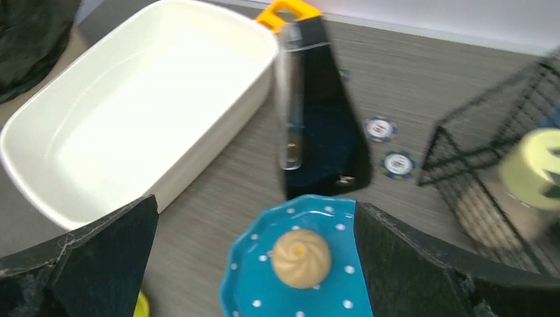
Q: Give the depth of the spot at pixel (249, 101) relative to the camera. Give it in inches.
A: It's 17.3 inches away.
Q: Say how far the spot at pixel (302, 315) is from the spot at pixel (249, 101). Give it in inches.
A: Somewhere around 10.1 inches.
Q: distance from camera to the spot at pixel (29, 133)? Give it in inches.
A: It's about 18.7 inches away.
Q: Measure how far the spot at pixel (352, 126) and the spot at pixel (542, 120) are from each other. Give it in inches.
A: About 6.3 inches apart.
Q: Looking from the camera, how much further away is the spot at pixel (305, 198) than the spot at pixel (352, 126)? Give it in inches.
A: By about 2.3 inches.
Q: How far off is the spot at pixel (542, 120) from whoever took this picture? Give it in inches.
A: The spot at pixel (542, 120) sits about 12.2 inches away.
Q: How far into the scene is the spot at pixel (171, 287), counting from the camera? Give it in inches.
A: It's roughly 14.9 inches from the lens.
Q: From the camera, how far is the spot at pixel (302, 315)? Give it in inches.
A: 13.2 inches, roughly.
